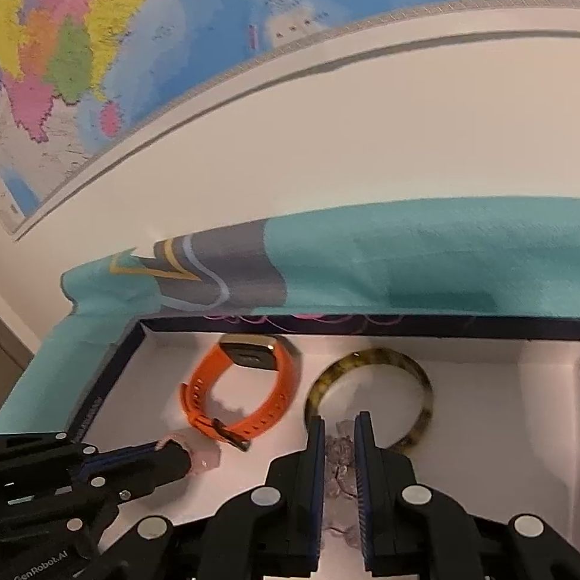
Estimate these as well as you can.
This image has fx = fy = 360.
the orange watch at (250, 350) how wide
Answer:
6.5 cm
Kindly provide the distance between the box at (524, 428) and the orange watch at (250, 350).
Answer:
14.6 cm
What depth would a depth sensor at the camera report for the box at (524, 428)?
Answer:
13.7 cm
